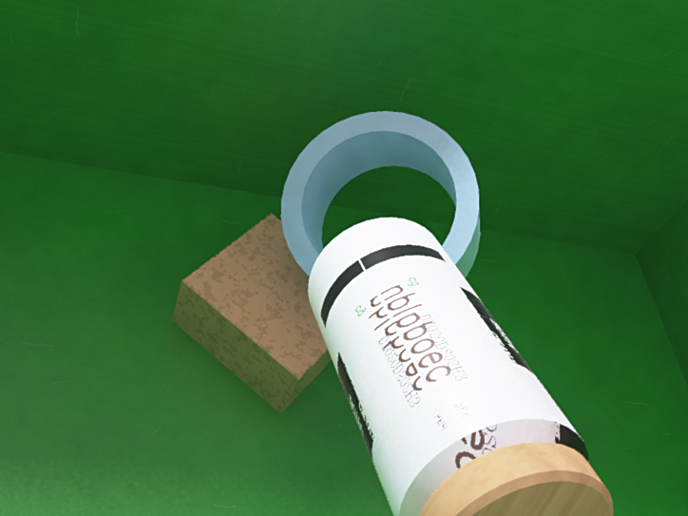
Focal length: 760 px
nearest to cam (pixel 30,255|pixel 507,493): pixel 507,493
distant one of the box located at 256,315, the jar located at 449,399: the box
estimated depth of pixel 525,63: 0.43 meters
